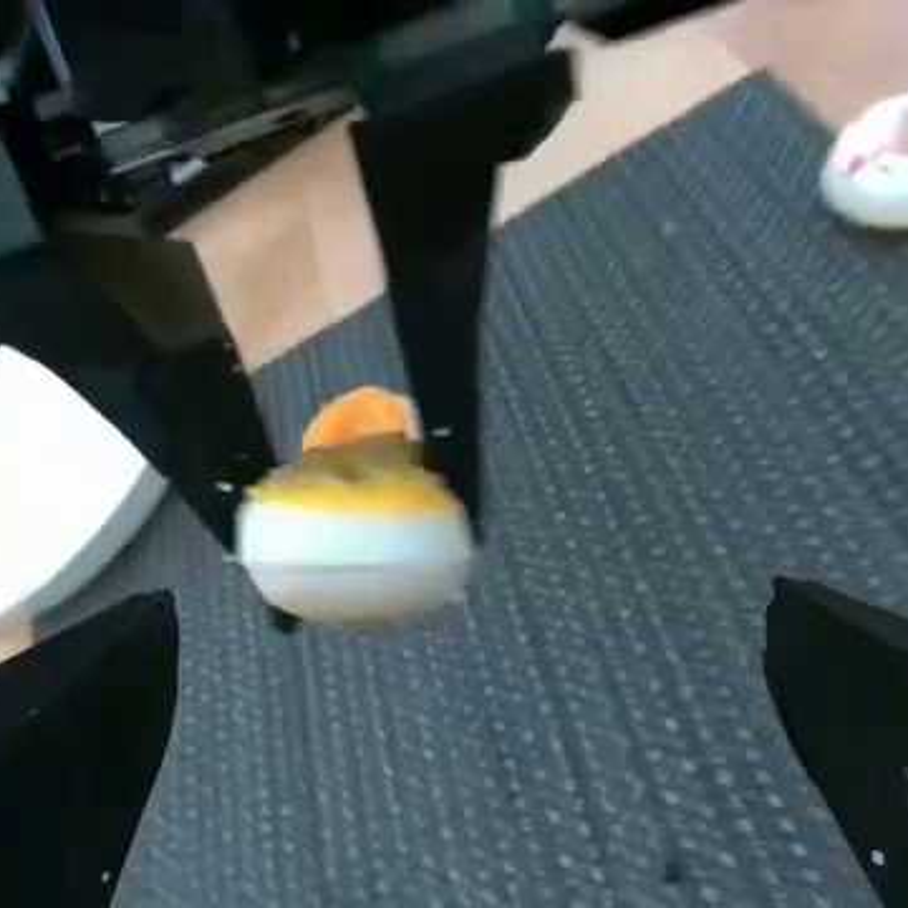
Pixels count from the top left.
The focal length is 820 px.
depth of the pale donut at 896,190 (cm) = 23
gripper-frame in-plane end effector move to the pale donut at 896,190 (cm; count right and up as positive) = [13, 5]
